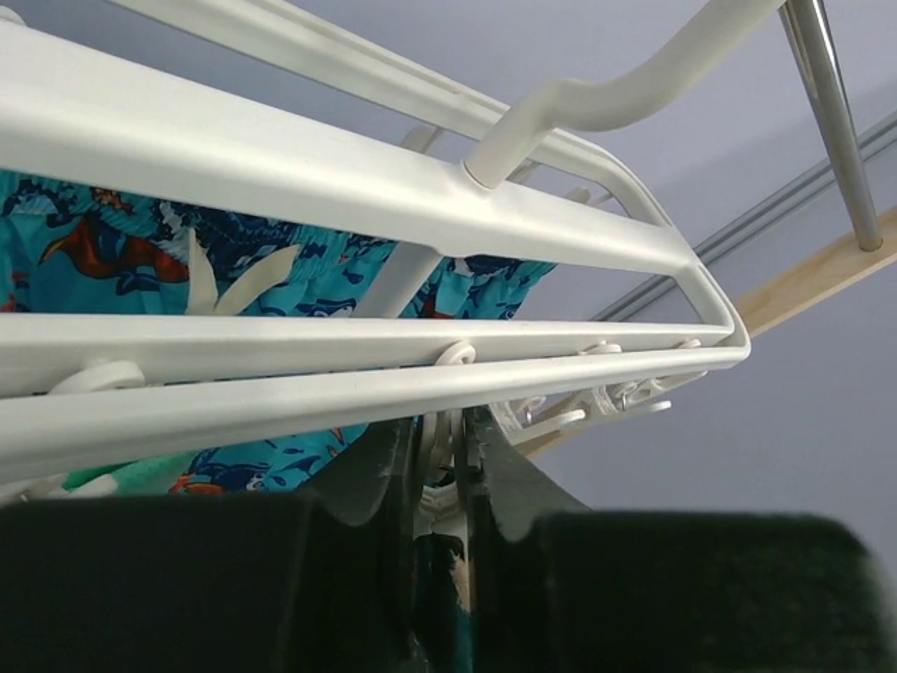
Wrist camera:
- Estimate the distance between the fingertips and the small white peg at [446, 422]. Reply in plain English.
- From the end effector fingertips to the small white peg at [446, 422] it is 0.024 m.
